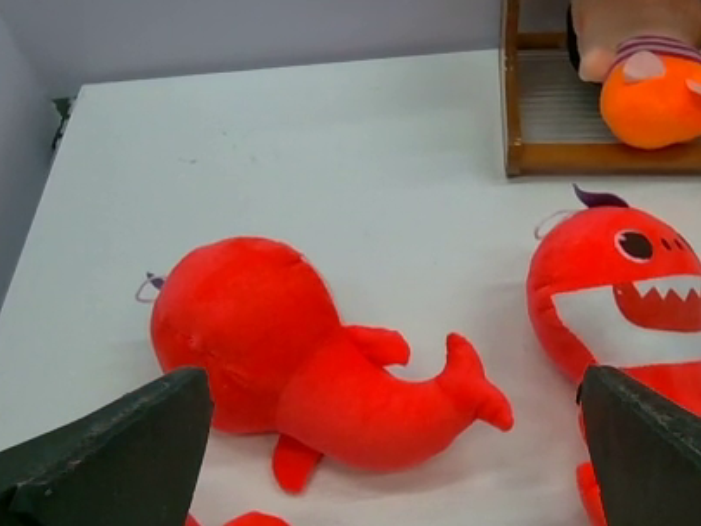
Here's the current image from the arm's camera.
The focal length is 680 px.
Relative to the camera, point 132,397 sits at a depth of 4.9 in.
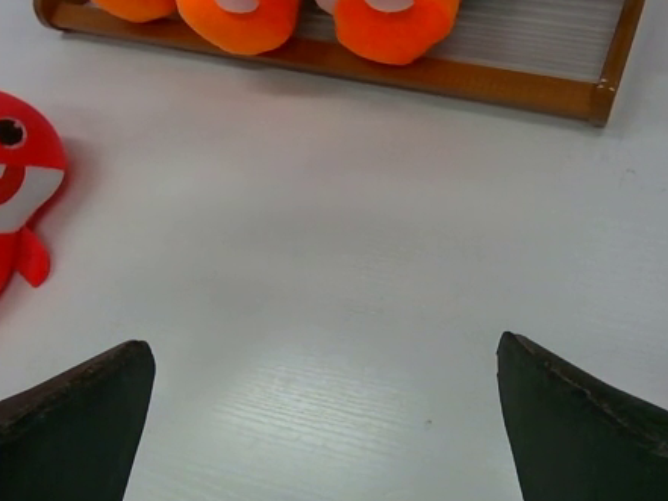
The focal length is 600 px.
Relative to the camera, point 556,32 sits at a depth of 16.3 in.
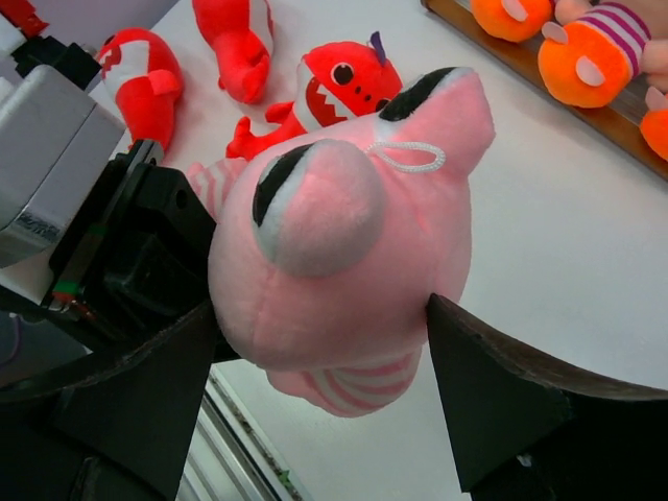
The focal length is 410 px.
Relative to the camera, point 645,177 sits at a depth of 15.8 in.
